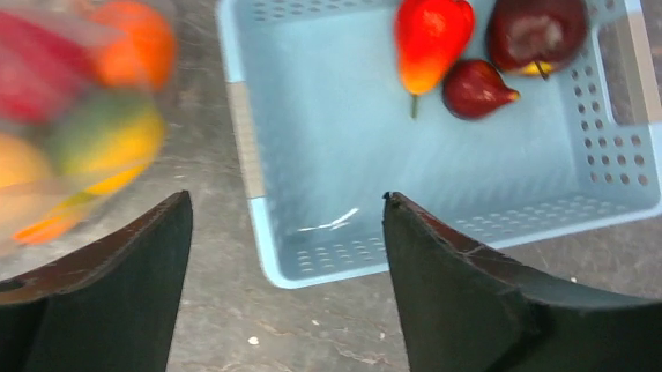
From the camera, how far is the red fruit @ (x=475, y=90)?
a: 53.8 cm
b: 15.4 cm
c: 23.3 cm
d: 35.4 cm
Answer: d
The red fruit @ (x=475, y=90): how wide?
a: 4.7 cm
b: 7.0 cm
Answer: a
Find the distance between the red fruit @ (x=475, y=90) and the basket @ (x=550, y=168).
a: 22.6 cm
b: 11.3 cm
c: 2.8 cm
d: 5.6 cm
Answer: b
